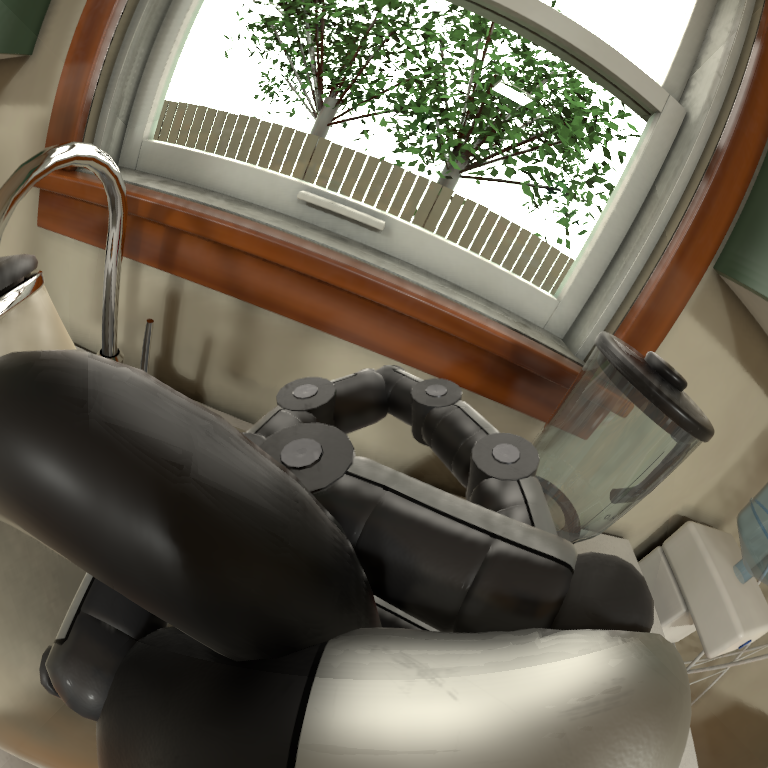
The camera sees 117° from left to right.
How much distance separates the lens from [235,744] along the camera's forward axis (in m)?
0.020

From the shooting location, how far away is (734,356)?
453 mm

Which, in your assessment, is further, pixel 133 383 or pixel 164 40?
pixel 164 40

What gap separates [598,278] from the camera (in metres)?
0.483

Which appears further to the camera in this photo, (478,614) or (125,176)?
(125,176)

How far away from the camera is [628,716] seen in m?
0.019

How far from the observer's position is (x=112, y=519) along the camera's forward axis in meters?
0.024

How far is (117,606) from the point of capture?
0.121 ft

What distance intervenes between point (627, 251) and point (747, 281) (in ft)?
0.608

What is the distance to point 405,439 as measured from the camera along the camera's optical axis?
571 mm

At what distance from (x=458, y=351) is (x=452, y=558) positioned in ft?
1.436

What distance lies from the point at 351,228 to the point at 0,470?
500mm

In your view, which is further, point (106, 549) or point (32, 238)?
point (32, 238)

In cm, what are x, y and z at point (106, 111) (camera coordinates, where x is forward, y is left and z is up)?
(32.8, 39.1, 38.4)

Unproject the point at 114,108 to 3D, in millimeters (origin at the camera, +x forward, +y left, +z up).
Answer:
(334, 383, 391)

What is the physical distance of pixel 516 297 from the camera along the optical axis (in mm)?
511

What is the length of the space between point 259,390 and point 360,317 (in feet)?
0.655

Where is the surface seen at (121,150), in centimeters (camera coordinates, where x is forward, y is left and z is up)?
(40.0, 40.3, 35.8)

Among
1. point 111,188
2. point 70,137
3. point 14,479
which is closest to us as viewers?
point 14,479

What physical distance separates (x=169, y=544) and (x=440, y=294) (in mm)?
448

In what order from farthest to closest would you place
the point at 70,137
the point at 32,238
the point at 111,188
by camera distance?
the point at 32,238 → the point at 70,137 → the point at 111,188

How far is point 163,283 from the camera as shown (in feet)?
1.478

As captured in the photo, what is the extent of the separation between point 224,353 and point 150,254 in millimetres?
177
